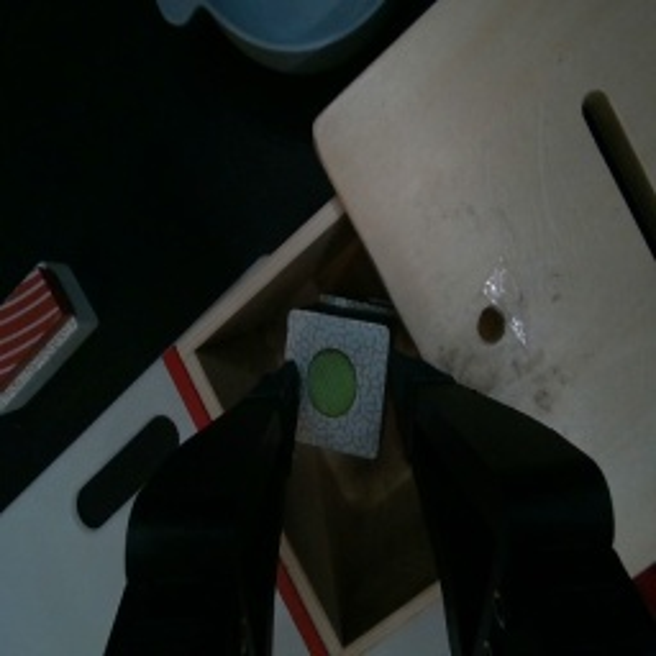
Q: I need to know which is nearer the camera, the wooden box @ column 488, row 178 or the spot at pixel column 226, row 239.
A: wooden box @ column 488, row 178
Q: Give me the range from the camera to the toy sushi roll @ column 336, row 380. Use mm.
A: 133
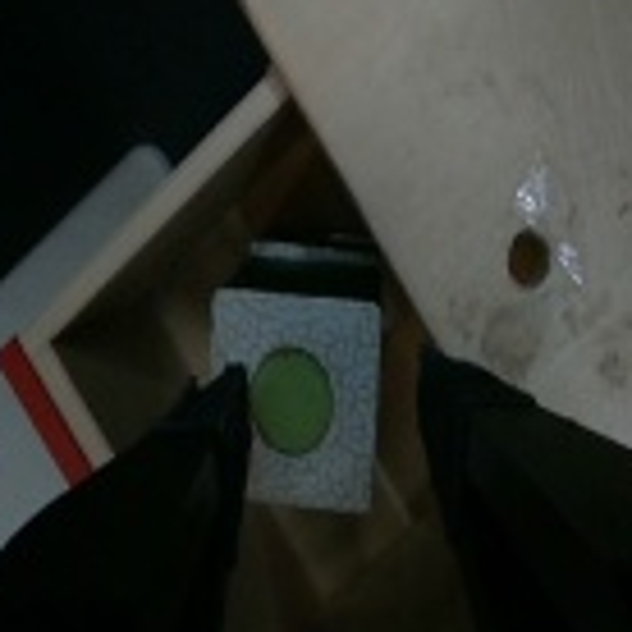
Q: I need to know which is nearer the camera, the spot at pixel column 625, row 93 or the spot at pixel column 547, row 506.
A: spot at pixel column 547, row 506
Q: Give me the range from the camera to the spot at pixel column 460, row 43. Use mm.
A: 163
